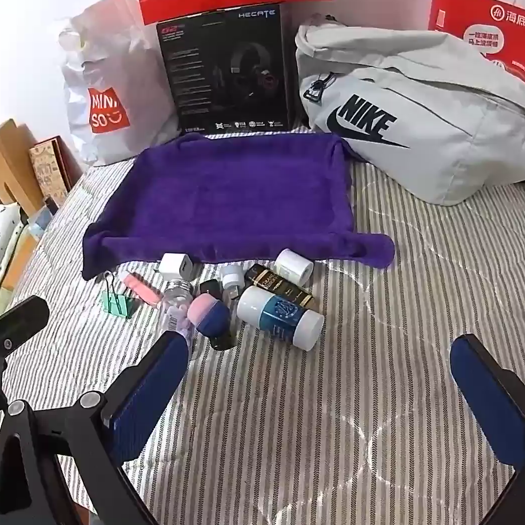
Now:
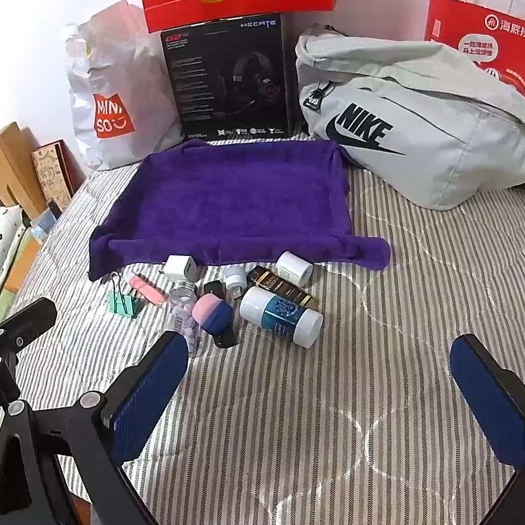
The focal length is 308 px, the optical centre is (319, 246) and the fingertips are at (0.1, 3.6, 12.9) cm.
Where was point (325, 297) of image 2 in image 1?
[327, 297]
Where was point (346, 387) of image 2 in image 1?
[349, 392]
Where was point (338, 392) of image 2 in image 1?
[340, 398]
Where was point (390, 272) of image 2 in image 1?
[394, 270]
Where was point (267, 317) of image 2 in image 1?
[265, 318]
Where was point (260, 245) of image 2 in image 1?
[258, 243]
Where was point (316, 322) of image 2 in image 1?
[317, 323]
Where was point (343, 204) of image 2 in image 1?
[345, 199]
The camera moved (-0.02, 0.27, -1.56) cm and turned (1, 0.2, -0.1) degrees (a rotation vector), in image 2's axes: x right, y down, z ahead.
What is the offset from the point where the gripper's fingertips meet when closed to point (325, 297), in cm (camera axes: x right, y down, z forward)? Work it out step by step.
Match in image 1: (327, 297)
Lens distortion: small
Corrected for the turn = (327, 297) rotated by (-1, -0.2, 0.1) degrees = (326, 303)
Shift in y = 303 − 297 = 6 px, too small to triangulate
Depth by eye ≈ 32.8 cm
Right of the camera = (x − centre x) × depth / focal length = (325 − 319) × 32.8 / 308 = 0.6 cm
Down from the camera = (y − centre y) × depth / focal length = (297 − 246) × 32.8 / 308 = 5.4 cm
Offset = (right, down, depth) − fingertips = (0.6, 5.4, 32.8) − (0.1, 3.6, 12.9) = (0.5, 1.8, 19.9) cm
Between the fingers? no
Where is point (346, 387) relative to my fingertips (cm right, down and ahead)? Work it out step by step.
Match in image 1: (349, 392)
Lens distortion: large, but it mostly cancels out here
Corrected for the turn = (349, 392) rotated by (-1, -0.2, 0.1) degrees = (348, 399)
Shift in y = 399 − 387 = 12 px
Pixels from centre = 399 − 246 = 153 px
Depth = (focal length × move down − pixels from centre × move ahead) / shift = (308 × 0.27 − 153 × (-1.56)) / 12 = (83.16 − (-238.68)) / 12 = 321.84 / 12 = 26.8 cm
Right of the camera ≈ 2.6 cm
Down from the camera ≈ 13.3 cm
Offset = (right, down, depth) − fingertips = (2.6, 13.3, 26.8) − (0.1, 3.6, 12.9) = (2.5, 9.7, 13.9) cm
Between the fingers? no
